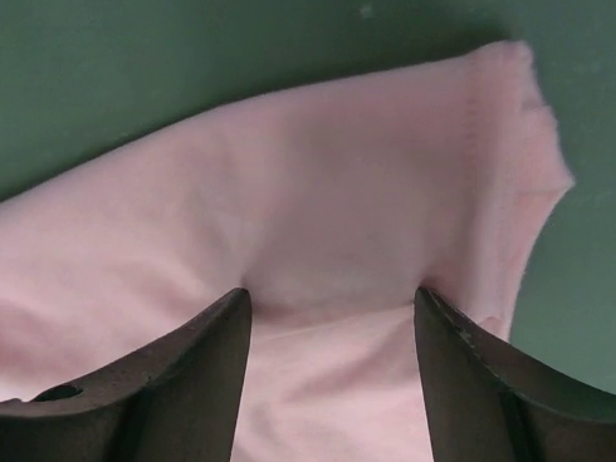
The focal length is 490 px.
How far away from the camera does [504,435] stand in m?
0.069

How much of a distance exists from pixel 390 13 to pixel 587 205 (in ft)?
0.239

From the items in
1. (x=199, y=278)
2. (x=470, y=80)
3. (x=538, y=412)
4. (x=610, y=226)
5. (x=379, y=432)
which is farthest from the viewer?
(x=379, y=432)

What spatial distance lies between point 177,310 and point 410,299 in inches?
2.85

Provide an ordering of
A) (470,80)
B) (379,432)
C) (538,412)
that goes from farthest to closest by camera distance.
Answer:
1. (379,432)
2. (470,80)
3. (538,412)

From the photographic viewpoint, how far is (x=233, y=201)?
0.134 metres

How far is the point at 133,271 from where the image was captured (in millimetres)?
150

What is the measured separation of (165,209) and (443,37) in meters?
0.085

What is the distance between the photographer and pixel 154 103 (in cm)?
12.6

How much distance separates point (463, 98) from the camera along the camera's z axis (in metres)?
0.111

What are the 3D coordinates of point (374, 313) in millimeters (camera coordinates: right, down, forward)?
(20, 25, 147)

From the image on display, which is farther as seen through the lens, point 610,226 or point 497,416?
point 610,226

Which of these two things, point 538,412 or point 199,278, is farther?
point 199,278

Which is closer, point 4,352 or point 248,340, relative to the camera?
point 248,340

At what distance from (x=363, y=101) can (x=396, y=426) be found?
0.121 m

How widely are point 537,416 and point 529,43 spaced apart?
0.085 metres

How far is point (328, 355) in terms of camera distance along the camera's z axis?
15.8 cm

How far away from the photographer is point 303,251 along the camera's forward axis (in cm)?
13.8

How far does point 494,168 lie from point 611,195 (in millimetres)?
35

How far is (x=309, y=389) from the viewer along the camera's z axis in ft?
0.549

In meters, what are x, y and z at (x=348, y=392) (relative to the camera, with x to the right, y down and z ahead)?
(0.014, 0.055, 0.166)

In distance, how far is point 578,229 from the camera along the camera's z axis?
131 mm

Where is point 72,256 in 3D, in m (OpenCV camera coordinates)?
(-0.069, 0.008, 0.149)
